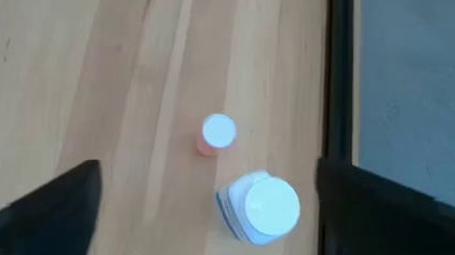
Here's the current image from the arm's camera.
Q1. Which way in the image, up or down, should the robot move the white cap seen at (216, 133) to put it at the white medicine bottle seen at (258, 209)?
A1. down

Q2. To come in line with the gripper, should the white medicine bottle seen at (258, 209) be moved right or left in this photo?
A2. left

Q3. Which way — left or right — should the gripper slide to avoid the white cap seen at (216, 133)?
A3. left

